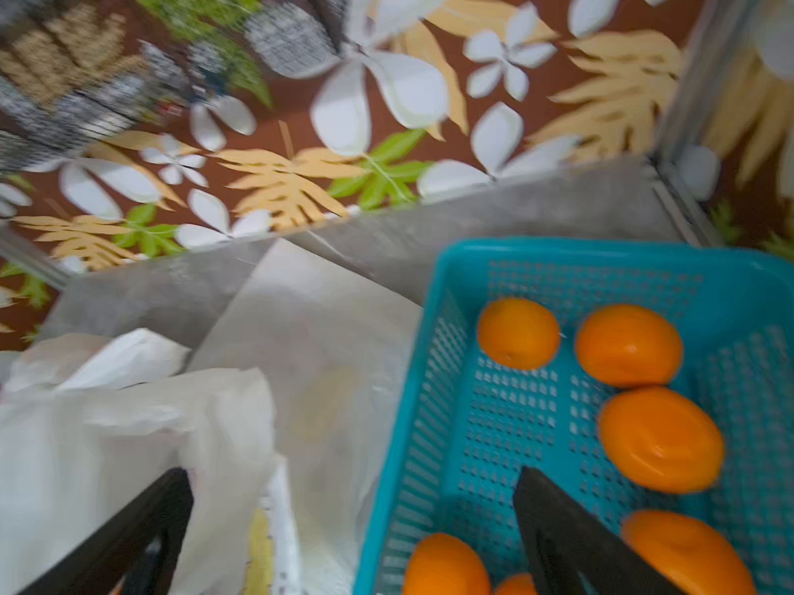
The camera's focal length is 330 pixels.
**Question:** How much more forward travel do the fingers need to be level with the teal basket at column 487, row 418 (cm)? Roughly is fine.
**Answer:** 20 centimetres

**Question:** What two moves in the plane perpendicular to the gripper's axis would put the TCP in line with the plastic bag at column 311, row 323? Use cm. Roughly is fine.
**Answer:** left: 6 centimetres, then down: 15 centimetres

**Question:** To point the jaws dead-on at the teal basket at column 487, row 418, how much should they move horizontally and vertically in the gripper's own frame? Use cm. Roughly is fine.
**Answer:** right: 14 centimetres, then down: 17 centimetres

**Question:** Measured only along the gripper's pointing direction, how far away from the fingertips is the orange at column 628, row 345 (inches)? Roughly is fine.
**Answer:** 7 inches

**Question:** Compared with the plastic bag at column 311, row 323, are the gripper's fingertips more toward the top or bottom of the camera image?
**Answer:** bottom

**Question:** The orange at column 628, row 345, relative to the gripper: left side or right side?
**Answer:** right

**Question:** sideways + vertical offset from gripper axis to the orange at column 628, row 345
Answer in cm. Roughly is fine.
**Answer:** right: 24 centimetres, then down: 7 centimetres

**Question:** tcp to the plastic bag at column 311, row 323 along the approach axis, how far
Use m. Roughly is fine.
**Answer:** 0.34 metres

